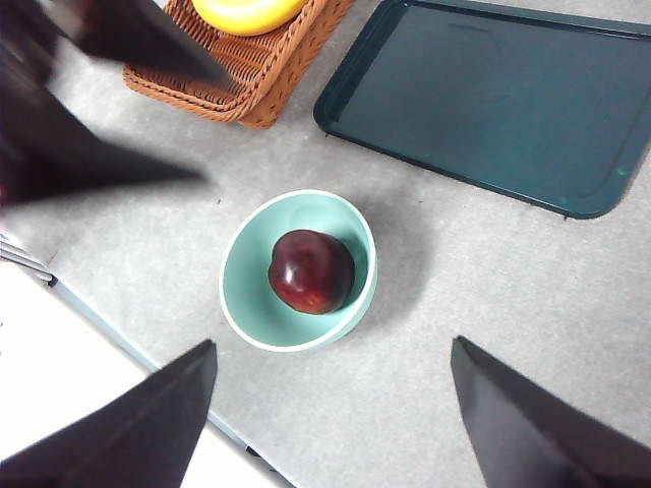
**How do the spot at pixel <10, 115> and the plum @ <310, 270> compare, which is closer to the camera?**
the spot at pixel <10, 115>

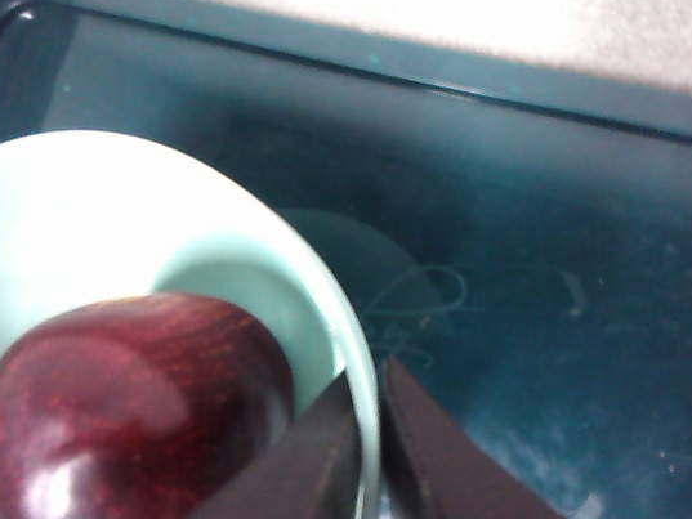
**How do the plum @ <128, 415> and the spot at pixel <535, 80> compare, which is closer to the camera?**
the plum @ <128, 415>

